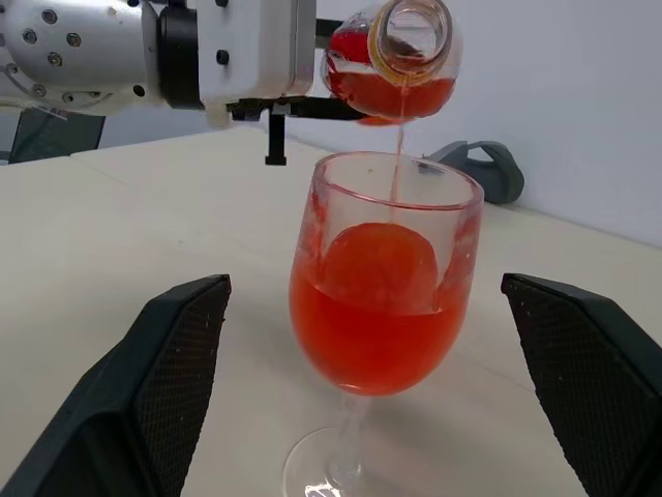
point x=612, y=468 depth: 6.5 cm.
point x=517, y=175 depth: 57.1 cm.
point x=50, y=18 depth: 18.0 cm.
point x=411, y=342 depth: 15.2 cm.
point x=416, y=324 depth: 15.1 cm.
